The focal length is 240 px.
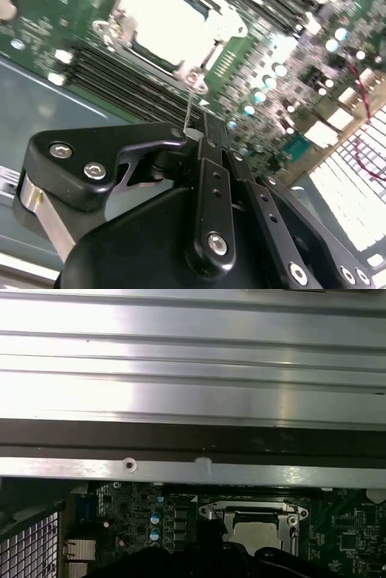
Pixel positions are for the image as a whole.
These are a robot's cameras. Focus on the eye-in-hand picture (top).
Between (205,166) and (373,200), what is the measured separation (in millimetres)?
128

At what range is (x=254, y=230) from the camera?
8.0 cm

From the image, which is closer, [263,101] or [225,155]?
[225,155]

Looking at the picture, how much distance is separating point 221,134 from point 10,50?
0.19 m

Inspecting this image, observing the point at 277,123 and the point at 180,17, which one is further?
the point at 277,123

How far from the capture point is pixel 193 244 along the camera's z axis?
61mm

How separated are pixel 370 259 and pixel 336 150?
0.09 meters

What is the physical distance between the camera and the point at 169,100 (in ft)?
0.70

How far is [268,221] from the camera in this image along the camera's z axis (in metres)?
0.08

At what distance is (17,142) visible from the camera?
0.14 meters

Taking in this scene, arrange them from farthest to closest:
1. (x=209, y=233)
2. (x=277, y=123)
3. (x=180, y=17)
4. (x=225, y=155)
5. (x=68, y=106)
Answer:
(x=277, y=123) > (x=68, y=106) > (x=180, y=17) > (x=225, y=155) > (x=209, y=233)

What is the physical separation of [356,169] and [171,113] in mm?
153

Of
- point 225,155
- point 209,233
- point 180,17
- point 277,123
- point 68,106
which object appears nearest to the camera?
point 209,233

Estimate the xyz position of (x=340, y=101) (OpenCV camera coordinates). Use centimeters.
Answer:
(12.3, -3.5, 19.7)

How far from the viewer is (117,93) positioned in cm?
20.9

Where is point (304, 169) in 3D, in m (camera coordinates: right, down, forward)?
(0.102, 0.024, 0.217)

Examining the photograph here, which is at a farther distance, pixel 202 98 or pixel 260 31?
pixel 202 98

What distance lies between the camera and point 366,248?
5.60 inches

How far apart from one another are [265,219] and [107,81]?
0.581 feet

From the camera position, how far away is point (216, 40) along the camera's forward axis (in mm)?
185

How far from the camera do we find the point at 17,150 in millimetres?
141

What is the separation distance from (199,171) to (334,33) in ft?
0.56

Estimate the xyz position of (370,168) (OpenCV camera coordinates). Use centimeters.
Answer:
(12.3, 1.7, 16.4)
